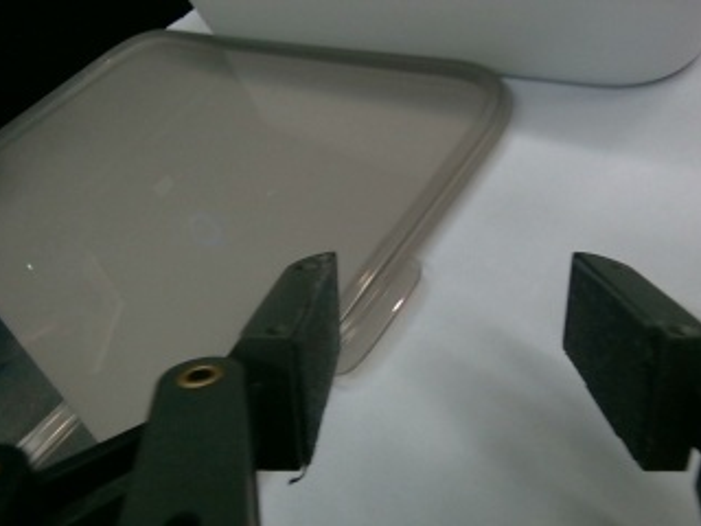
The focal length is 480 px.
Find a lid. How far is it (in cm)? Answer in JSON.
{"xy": [217, 158], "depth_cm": 22.2}
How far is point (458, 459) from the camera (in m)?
0.115
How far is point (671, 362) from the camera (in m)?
0.067
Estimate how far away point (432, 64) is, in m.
0.211
